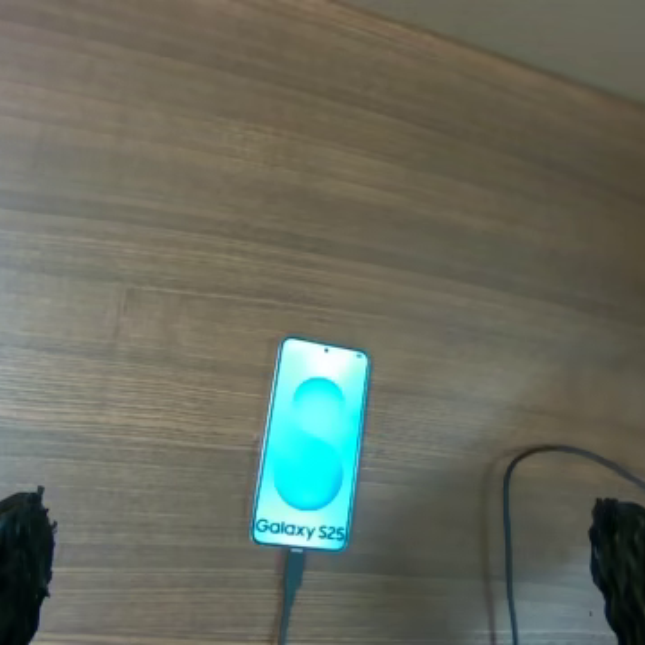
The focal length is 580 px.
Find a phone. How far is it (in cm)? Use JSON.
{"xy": [318, 404], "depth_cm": 42.7}
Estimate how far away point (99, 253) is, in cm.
40.8
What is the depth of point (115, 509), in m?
0.379
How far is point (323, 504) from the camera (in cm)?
41.4
